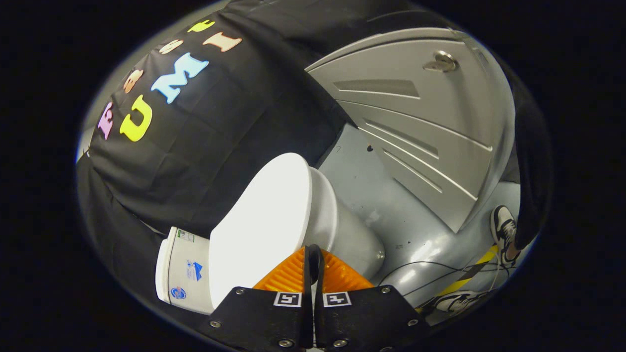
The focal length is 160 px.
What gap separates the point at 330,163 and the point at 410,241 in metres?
0.597

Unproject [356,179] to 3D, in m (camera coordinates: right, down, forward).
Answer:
(0.187, 0.016, 0.688)

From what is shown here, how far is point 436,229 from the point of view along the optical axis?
1.192 feet

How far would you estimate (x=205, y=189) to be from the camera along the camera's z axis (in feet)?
2.779

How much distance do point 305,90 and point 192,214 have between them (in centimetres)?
118.2

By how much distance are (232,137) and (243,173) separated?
0.256 metres

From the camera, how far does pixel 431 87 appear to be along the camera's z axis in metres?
0.089

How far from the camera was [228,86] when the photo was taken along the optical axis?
2.299 feet

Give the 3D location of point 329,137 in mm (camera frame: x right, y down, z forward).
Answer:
(116, -306, 1101)

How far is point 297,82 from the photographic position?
86.3 cm

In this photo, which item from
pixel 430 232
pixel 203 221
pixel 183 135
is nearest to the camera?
pixel 430 232

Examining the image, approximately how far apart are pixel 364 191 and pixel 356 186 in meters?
0.050

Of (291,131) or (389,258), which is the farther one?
(291,131)

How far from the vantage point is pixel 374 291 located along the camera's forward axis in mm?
60

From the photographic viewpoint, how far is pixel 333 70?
20.9 cm

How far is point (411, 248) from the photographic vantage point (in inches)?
15.03

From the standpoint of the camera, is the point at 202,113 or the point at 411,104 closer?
the point at 411,104
